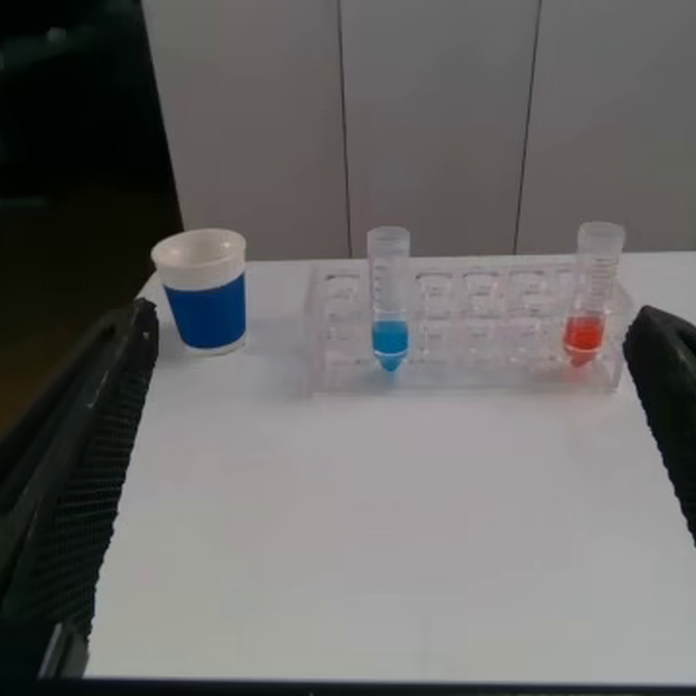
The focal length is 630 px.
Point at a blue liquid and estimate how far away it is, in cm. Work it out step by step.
Position in the image: (389, 335)
Edges: (389, 321), (389, 370)
Apparent size = 370 − 321 = 49 px
Actual size ≈ 3.8 cm
Depth = focal length × actual size / apparent size = 630 × 3.8 / 49 = 48.9 cm
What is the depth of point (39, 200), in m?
3.185
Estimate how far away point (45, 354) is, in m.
1.987
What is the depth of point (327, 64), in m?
1.297
